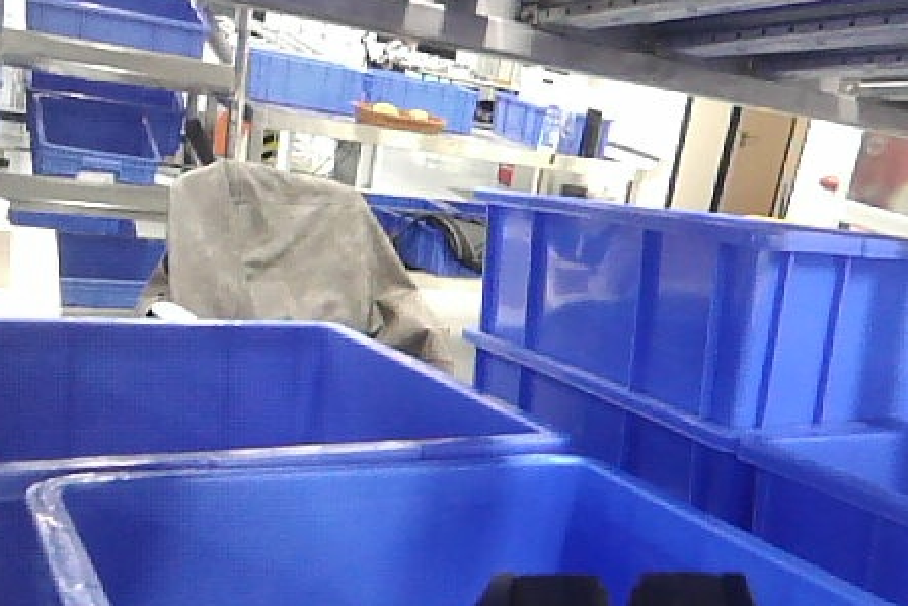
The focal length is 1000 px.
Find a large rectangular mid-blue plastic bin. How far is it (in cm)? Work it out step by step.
Pixel: (738, 321)
Edge pixels: (727, 423), (754, 218)
Size in pixels = √((754 - 727)² + (423 - 218)²) = 207 px
True size ≈ 16.0 cm
Distance = focal length × true size / size in pixels = 1000 × 16.0 / 207 = 77.3 cm
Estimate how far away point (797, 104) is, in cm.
119.1
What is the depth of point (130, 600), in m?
0.523
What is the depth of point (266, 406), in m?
0.963
